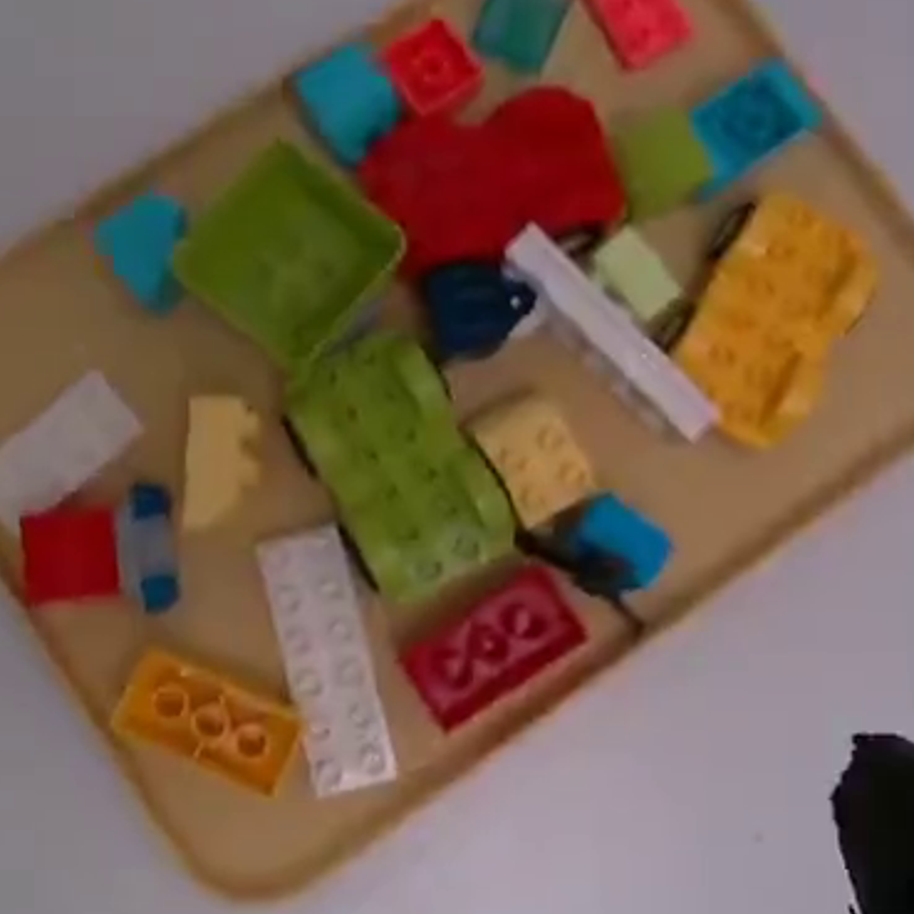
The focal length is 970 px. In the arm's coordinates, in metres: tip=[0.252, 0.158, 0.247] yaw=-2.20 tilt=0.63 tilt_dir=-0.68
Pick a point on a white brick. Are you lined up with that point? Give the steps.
White brick: pixel (328, 660)
Spot straight below the gripper: (352, 659)
Offset right in the picture ≈ -0.009 m
Offset up in the picture ≈ 0.001 m
Picture right, in the arm's axes = (cos(yaw), sin(yaw)) = (cos(-2.20), sin(-2.20)) = (-0.589, -0.808)
Picture up, in the arm's axes = (-sin(yaw), cos(yaw)) = (0.808, -0.589)
Move = offset right × picture right + offset up × picture up = -0.009 × (-0.589, -0.808) + 0.001 × (0.808, -0.589) = (0.006, 0.007) m
Goal = tip + move = (0.252, 0.158) + (0.006, 0.007) = (0.258, 0.165) m
Distance to move = √(0.006² + 0.007²) = 0.009 m
Lined up (within 0.02 m)? 0.009 < 0.02, so yes
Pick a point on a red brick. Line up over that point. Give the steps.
Red brick: pixel (491, 645)
Spot straight below the gripper: (352, 659)
Offset right in the picture ≈ 0.050 m
Offset up in the picture ≈ 0.006 m
Picture right, in the arm's axes = (cos(yaw), sin(yaw)) = (cos(-2.20), sin(-2.20)) = (-0.589, -0.808)
Picture up, in the arm's axes = (-sin(yaw), cos(yaw)) = (0.808, -0.589)
Move = offset right × picture right + offset up × picture up = 0.050 × (-0.589, -0.808) + 0.006 × (0.808, -0.589) = (-0.025, -0.044) m
Goal = tip + move = (0.252, 0.158) + (-0.025, -0.044) = (0.227, 0.114) m
Distance to move = √((-0.025)² + (-0.044)²) = 0.051 m
Lined up before the move (within 0.02 m)? 0.051 ≥ 0.02, so no
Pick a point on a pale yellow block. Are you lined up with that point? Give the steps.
Pale yellow block: pixel (533, 459)
Spot straight below the gripper: (352, 659)
Offset right in the picture ≈ 0.067 m
Offset up in the picture ≈ 0.074 m
Picture right, in the arm's axes = (cos(yaw), sin(yaw)) = (cos(-2.20), sin(-2.20)) = (-0.589, -0.808)
Picture up, in the arm's axes = (-sin(yaw), cos(yaw)) = (0.808, -0.589)
Move = offset right × picture right + offset up × picture up = 0.067 × (-0.589, -0.808) + 0.074 × (0.808, -0.589) = (0.020, -0.098) m
Goal = tip + move = (0.252, 0.158) + (0.020, -0.098) = (0.272, 0.060) m
Distance to move = √(0.020² + (-0.098)²) = 0.100 m
Lined up (within 0.02 m)? 0.100 ≥ 0.02, so no
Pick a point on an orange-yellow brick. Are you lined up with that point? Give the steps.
Orange-yellow brick: pixel (206, 724)
Spot straight below the gripper: (352, 659)
Offset right in the picture ≈ -0.053 m
Offset up in the picture ≈ -0.022 m
Picture right, in the arm's axes = (cos(yaw), sin(yaw)) = (cos(-2.20), sin(-2.20)) = (-0.589, -0.808)
Picture up, in the arm's axes = (-sin(yaw), cos(yaw)) = (0.808, -0.589)
Move = offset right × picture right + offset up × picture up = -0.053 × (-0.589, -0.808) + (-0.022) × (0.808, -0.589) = (0.013, 0.056) m
Goal = tip + move = (0.252, 0.158) + (0.013, 0.056) = (0.265, 0.214) m
Distance to move = √(0.013² + 0.056²) = 0.057 m
Lined up (within 0.02 m)? 0.057 ≥ 0.02, so no
